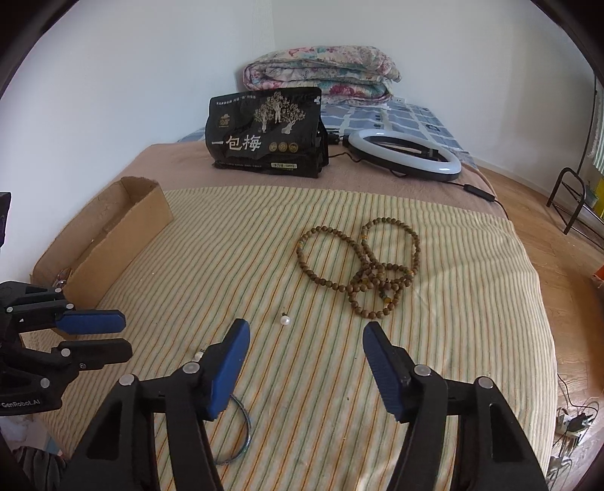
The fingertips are six centimetres off the bed.
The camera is eighteen centimetres above the bed.
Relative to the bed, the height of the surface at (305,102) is twelve centimetres.
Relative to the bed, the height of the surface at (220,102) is thirteen centimetres.
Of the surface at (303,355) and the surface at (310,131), the surface at (310,131) is higher.
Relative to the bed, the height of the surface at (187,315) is zero centimetres.
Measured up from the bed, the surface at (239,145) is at four centimetres.
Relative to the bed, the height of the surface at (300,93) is thirteen centimetres.
